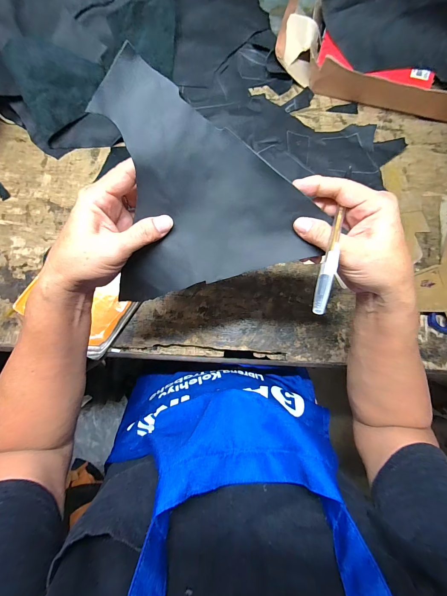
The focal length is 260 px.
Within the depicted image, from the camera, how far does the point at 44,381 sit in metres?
0.246

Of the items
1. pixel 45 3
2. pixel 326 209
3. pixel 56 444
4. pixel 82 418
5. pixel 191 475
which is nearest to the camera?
pixel 191 475

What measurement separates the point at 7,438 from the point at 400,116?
724 millimetres

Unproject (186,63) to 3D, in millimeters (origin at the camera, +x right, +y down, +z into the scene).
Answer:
(-66, -412, 466)

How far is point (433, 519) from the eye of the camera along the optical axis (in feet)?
0.662

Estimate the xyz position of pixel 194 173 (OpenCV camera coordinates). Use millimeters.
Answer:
(-24, -104, 221)

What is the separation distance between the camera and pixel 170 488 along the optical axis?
19.5cm

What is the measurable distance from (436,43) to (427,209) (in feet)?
0.875

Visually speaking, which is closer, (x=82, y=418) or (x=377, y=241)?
(x=377, y=241)

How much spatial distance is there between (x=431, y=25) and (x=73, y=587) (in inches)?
31.06

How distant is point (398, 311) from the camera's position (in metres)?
0.229

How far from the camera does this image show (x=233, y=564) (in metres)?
0.181

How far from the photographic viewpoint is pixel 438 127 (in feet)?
1.583

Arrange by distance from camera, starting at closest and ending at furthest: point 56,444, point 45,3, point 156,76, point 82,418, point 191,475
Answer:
1. point 156,76
2. point 191,475
3. point 56,444
4. point 45,3
5. point 82,418

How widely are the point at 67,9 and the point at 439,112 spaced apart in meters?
0.617

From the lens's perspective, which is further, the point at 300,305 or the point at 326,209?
the point at 300,305

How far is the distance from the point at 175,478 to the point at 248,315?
245 mm

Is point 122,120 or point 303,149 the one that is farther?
point 303,149

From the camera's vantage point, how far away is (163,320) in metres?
0.398

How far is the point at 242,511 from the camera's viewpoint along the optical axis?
21.8cm

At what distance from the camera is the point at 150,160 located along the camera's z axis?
0.205 metres

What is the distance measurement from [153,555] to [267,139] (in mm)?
529

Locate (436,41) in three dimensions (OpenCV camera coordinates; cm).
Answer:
(34.8, -41.9, 43.3)
